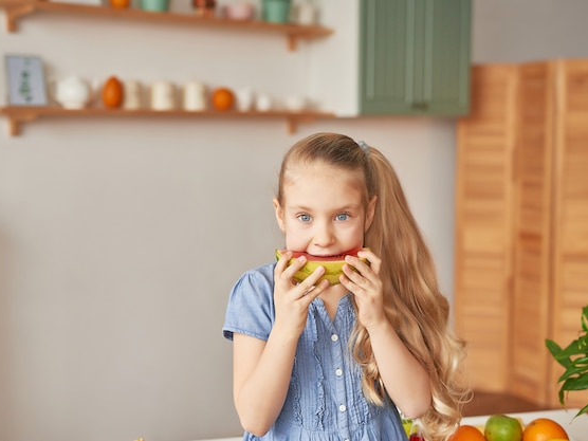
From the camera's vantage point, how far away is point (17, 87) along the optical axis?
341 centimetres

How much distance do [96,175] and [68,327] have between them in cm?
69

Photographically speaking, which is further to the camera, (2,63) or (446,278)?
(446,278)

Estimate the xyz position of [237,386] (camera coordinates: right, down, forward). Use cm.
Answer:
(-10, 30, 151)

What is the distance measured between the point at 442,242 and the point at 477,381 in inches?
32.4

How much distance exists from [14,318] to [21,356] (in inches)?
6.8

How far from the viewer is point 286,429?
1554 mm

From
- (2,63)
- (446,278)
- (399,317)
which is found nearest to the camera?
(399,317)

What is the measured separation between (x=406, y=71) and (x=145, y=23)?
4.32ft

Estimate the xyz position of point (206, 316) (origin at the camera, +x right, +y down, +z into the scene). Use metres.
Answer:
(-0.42, 0.47, 4.05)

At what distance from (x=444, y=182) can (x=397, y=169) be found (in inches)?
14.4

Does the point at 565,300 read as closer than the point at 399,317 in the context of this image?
No

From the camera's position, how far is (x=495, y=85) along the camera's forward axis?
4.58 meters

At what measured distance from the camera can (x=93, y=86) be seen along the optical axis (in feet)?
11.8

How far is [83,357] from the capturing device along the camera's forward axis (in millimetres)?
3746

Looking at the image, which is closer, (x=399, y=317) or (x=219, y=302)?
(x=399, y=317)

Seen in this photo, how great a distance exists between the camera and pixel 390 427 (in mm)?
1606

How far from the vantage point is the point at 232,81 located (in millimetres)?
4029

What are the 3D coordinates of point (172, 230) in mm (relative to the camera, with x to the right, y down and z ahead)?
(-571, 45, 3928)

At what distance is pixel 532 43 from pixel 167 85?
8.23 ft

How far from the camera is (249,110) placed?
3947 millimetres

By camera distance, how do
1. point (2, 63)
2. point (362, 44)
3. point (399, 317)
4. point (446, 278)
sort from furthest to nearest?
point (446, 278) → point (362, 44) → point (2, 63) → point (399, 317)

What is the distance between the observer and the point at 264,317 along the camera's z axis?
5.04 feet
